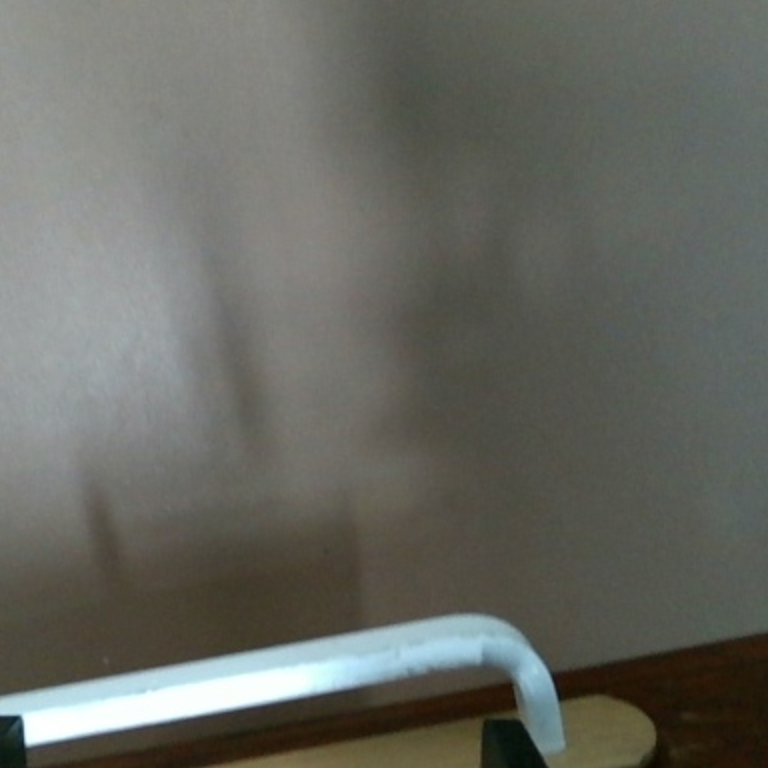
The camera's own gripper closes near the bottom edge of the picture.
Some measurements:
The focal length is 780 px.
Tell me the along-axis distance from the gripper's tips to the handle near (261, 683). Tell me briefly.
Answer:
9 mm ahead.
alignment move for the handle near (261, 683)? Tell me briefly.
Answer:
Correction is 1 mm to the right and 9 mm up.
